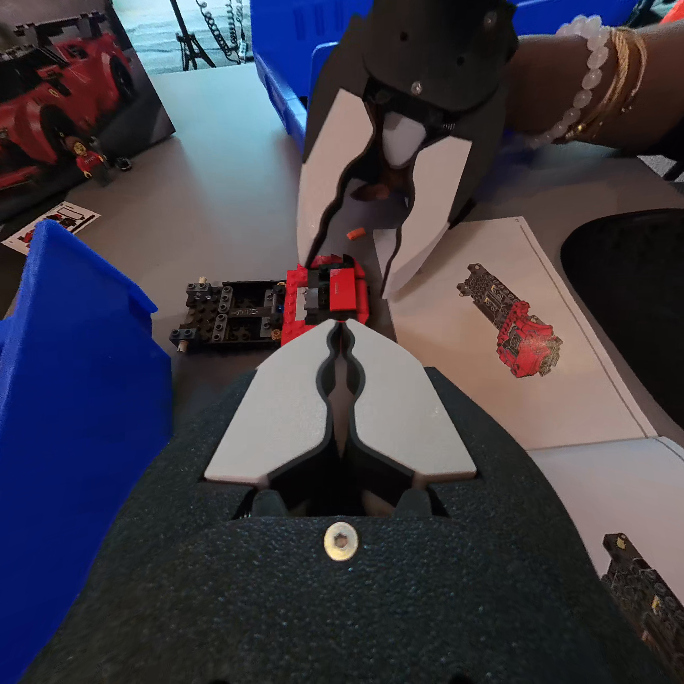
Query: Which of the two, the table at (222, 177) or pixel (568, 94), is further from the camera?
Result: The table at (222, 177) is more distant.
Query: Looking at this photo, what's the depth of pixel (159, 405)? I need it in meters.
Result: Its depth is about 0.155 m.
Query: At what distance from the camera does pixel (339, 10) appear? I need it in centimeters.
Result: Its depth is about 31.4 cm.
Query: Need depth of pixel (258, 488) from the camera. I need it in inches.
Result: About 2.5 in from the camera.
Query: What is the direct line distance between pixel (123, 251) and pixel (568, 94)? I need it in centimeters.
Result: I'd say 36.2 cm.
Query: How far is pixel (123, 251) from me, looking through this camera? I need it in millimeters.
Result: About 250 mm.
